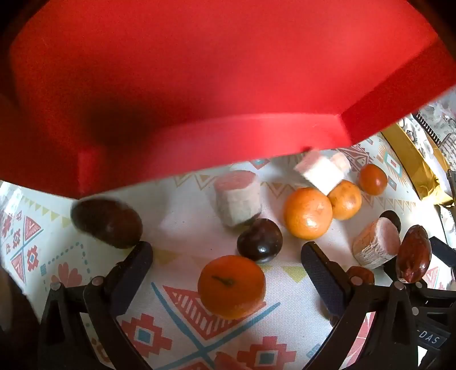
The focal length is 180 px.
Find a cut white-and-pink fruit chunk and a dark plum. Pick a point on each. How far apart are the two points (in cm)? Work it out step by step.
Cut white-and-pink fruit chunk: pixel (238, 196), depth ≈ 9.9 cm
Dark plum: pixel (260, 240), depth ≈ 9.6 cm
Difference in the image plane ≈ 2.8 cm
Depth difference = 9.9 - 9.6 = 0.3 cm
Straight-line distance = sqrt(difference in the image plane^2 + depth difference^2) = sqrt(2.8^2 + 0.3^2) = 2.8 cm
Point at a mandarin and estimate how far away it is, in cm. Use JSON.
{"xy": [231, 286], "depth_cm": 7.3}
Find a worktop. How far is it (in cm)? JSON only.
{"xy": [177, 227], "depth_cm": 12.4}
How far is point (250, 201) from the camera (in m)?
0.102
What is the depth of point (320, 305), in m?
0.088
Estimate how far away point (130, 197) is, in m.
0.140
